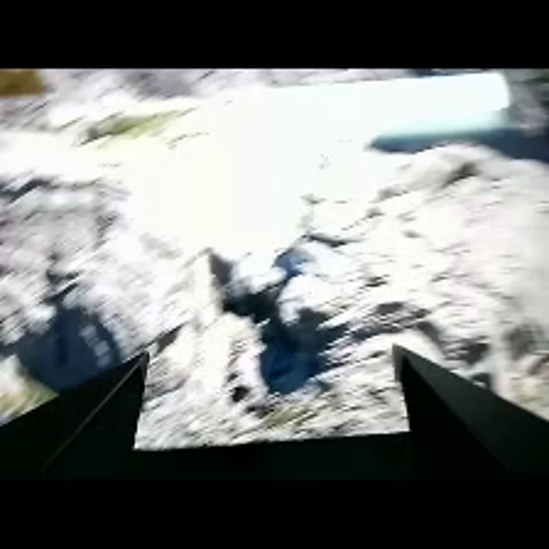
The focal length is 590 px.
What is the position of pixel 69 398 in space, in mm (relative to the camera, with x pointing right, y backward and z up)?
(-38, -121, -23)

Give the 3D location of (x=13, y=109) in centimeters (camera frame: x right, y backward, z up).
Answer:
(-18.6, -45.1, 13.4)

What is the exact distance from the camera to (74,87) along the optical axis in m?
0.454

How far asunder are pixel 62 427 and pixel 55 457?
0.035 feet

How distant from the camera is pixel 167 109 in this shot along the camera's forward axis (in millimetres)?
457

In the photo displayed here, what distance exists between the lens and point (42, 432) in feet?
0.347

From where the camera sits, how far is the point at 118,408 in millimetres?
131

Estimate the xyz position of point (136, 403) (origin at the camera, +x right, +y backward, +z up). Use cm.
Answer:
(-3.0, -14.8, -3.0)

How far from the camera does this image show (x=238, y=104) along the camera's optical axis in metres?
0.464

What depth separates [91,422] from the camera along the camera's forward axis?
0.113 m

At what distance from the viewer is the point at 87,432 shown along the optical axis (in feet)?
0.361

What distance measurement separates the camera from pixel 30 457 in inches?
3.83

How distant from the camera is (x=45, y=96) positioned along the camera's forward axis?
0.453 m
